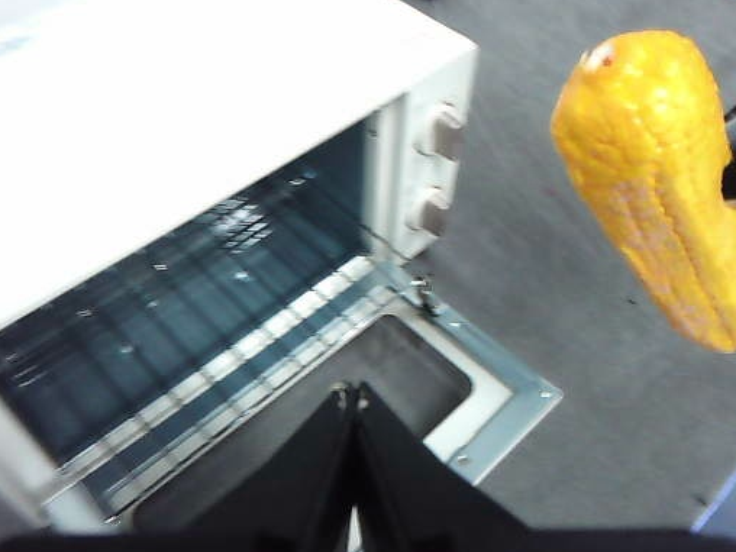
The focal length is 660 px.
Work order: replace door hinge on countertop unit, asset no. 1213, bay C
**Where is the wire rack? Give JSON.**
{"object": "wire rack", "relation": "in", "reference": "oven"}

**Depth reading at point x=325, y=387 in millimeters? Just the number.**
491

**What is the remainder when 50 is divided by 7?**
The remainder is 1

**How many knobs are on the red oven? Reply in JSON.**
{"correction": "the oven is white, not red", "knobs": 2}

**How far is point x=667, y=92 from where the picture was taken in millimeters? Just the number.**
196

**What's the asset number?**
Asset no. 1213

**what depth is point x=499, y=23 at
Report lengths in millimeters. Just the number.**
798

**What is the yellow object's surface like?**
It is bumpy and wrinkled, with lines running along it.

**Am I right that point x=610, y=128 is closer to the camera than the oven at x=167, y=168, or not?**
Yes

